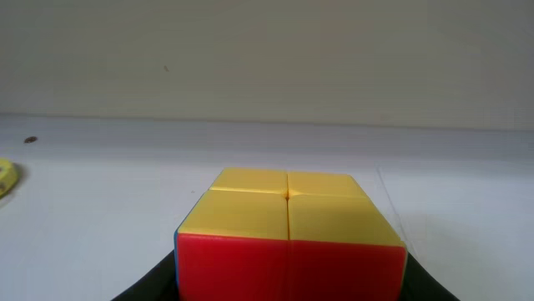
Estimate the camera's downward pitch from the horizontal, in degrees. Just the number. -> 35
